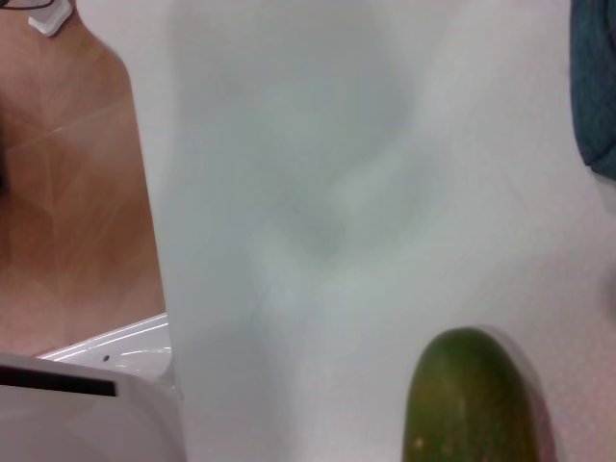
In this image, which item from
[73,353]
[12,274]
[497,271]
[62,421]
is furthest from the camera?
[12,274]

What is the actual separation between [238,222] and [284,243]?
0.085 feet

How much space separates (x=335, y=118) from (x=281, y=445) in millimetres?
153

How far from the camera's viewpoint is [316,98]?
0.291 metres

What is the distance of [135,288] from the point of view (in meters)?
1.108

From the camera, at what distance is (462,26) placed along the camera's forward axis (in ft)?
0.884

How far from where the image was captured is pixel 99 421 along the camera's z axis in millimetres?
581

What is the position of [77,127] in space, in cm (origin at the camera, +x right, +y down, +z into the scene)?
(-51.3, -22.8, 127.2)

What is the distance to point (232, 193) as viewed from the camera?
28.8 cm

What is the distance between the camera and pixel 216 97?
304mm

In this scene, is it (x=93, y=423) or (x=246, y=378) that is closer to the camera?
(x=246, y=378)

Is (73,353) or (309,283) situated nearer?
(309,283)

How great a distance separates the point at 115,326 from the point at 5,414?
61.3 cm

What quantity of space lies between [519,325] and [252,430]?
0.397 ft

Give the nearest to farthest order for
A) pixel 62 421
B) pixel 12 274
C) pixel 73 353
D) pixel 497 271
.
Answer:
1. pixel 497 271
2. pixel 62 421
3. pixel 73 353
4. pixel 12 274

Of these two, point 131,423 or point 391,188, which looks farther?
point 131,423

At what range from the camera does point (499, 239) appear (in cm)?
24.3

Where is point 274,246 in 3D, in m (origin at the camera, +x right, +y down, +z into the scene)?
(-0.019, 0.007, 0.276)

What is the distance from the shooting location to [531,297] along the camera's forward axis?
0.233m

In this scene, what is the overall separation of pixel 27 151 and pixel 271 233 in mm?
1196

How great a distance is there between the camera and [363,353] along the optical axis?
0.253m

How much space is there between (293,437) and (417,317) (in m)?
0.074

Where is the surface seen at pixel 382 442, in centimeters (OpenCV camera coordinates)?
(2.8, 8.6, 24.1)
